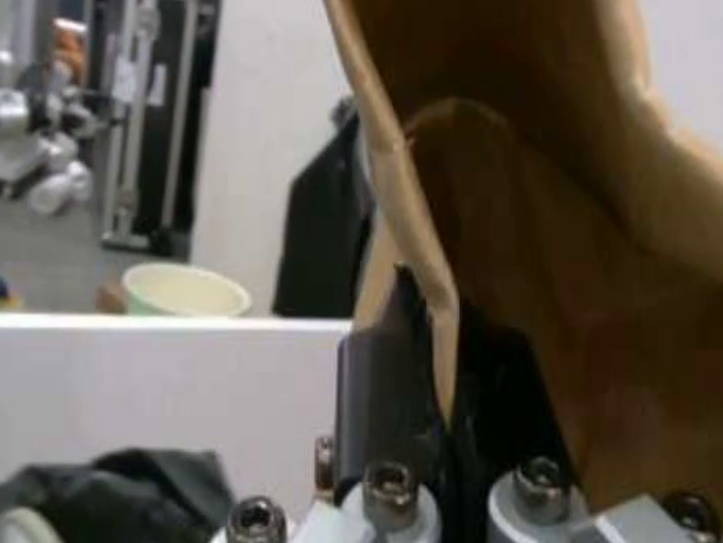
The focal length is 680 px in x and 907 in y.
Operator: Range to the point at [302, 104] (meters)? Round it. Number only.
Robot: 1.62
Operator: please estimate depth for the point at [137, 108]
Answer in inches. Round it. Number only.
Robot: 94
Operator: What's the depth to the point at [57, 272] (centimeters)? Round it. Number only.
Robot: 215
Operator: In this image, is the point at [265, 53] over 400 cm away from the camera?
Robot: no
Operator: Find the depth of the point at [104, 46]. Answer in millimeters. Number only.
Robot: 2402
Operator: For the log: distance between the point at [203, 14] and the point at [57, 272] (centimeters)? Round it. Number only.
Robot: 87
